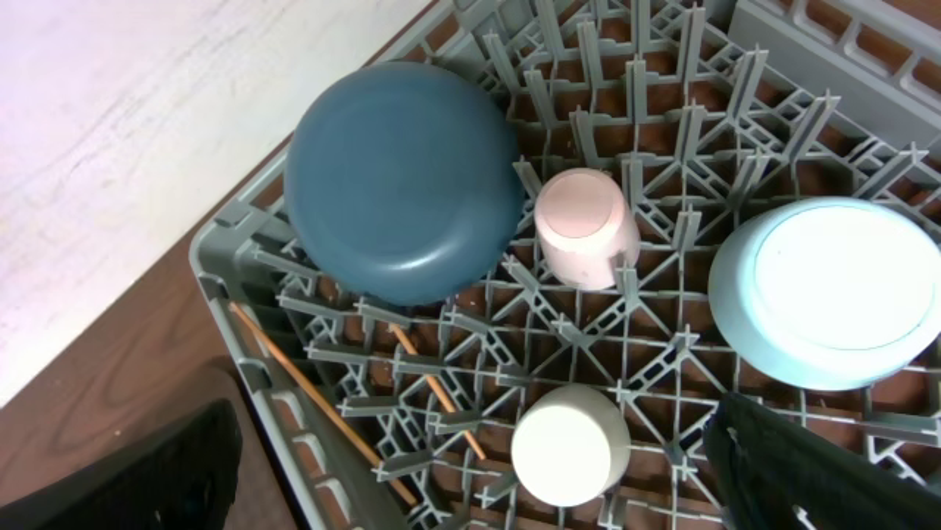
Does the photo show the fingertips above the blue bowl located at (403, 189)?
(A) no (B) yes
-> (A) no
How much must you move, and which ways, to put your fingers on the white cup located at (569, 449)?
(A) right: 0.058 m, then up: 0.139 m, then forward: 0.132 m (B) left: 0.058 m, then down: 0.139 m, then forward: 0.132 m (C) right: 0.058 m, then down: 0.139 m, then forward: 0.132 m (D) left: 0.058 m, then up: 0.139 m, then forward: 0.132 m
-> (C) right: 0.058 m, then down: 0.139 m, then forward: 0.132 m
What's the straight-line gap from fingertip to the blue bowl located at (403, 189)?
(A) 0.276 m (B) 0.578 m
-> (A) 0.276 m
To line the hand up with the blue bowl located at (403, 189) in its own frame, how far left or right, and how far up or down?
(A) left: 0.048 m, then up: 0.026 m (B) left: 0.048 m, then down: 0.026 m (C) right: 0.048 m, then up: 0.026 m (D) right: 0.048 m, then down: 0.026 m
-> (B) left: 0.048 m, then down: 0.026 m
